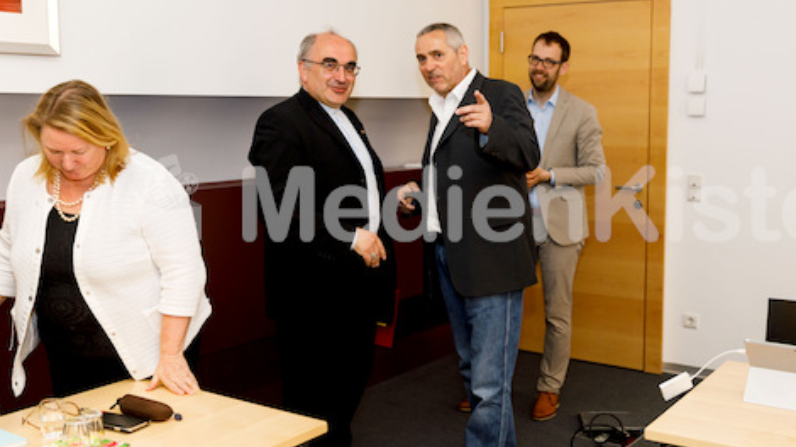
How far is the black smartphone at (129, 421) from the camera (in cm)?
189.8
